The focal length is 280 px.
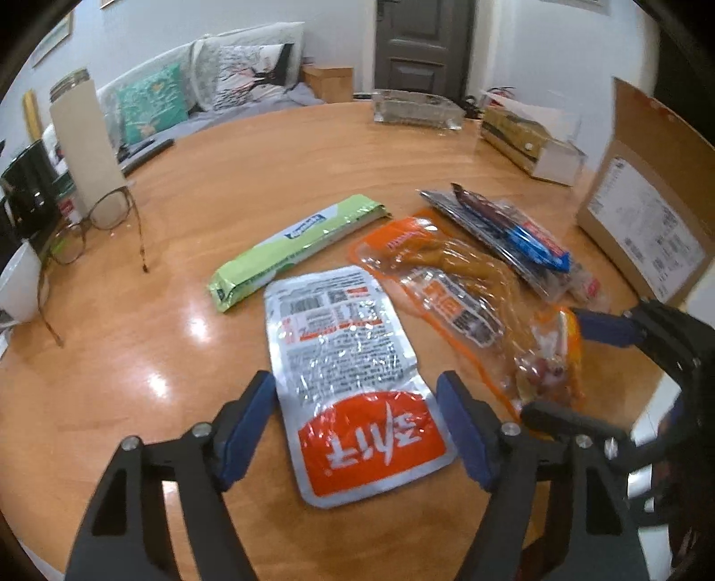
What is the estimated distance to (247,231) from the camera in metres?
0.197

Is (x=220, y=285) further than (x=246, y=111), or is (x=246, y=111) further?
(x=246, y=111)

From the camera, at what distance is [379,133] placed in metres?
0.346

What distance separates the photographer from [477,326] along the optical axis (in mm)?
140

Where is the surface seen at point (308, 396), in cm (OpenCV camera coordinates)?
(-2.2, 4.2, 11.7)

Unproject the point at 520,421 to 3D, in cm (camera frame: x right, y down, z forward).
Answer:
(8.1, 5.9, 10.9)

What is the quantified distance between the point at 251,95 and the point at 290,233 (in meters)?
1.370

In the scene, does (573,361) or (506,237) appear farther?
(506,237)

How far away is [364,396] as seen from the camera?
0.116 metres

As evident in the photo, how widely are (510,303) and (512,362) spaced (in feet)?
0.119

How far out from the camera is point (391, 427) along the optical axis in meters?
0.108

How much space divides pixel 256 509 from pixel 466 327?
0.455ft

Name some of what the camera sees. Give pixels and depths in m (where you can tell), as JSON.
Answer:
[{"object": "green bar", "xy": [294, 246], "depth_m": 0.169}, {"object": "round wooden table", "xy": [276, 148], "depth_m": 0.310}, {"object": "cardboard box", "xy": [653, 215]}, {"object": "glass tray", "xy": [416, 107]}, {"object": "tall cream bottle", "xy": [84, 139]}, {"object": "tissue box", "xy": [527, 143], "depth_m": 0.266}]

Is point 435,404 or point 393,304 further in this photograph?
point 393,304

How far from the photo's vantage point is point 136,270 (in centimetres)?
17.4

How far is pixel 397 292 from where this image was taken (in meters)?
0.161

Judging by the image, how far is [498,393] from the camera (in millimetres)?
121

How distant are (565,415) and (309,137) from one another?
0.407 metres
